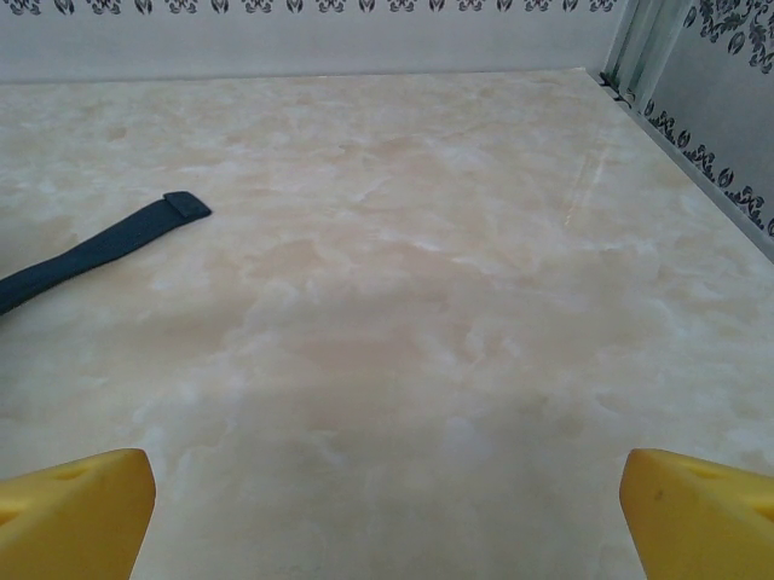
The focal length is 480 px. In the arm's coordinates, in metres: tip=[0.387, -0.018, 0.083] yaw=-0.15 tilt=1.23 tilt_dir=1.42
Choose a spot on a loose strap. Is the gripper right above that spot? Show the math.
Loose strap: pixel (102, 247)
Spot straight below the gripper: (386, 577)
Gap right in the picture: about -0.145 m
Gap up in the picture: about 0.147 m
Picture right, in the arm's axes = (cos(yaw), sin(yaw)) = (cos(-0.15), sin(-0.15)) = (0.989, -0.149)
Picture up, in the arm's axes = (-sin(yaw), cos(yaw)) = (0.149, 0.989)
Move = gap right * picture right + gap up * picture up = -0.145 * (0.989, -0.149) + 0.147 * (0.149, 0.989) = (-0.122, 0.167) m
Target = tip + move = (0.387, -0.018) + (-0.122, 0.167) = (0.265, 0.149) m
Length of the move = sqrt((-0.122)^2 + 0.167^2) = 0.207 m
Lined up (within 0.02 m)? 0.207 >= 0.02, so no
